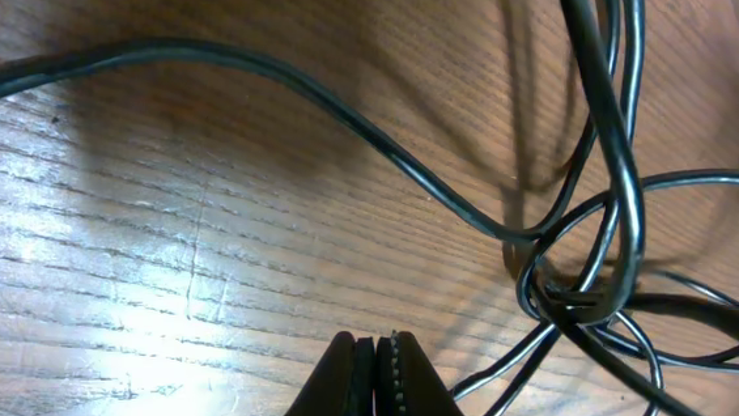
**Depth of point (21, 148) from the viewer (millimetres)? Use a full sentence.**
In this image, the depth of point (21, 148) is roughly 92 millimetres.

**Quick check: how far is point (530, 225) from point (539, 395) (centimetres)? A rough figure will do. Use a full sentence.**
As the crow flies, point (530, 225) to point (539, 395) is 11 centimetres.

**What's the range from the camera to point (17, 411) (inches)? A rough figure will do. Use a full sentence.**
The estimated depth of point (17, 411) from the camera is 4 inches.

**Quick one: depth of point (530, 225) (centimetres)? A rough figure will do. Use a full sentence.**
Along the camera's viewing axis, point (530, 225) is 17 centimetres out.

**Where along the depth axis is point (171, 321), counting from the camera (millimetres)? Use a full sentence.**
From the viewpoint of this photo, point (171, 321) is 122 millimetres away.

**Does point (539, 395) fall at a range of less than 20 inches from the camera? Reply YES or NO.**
YES

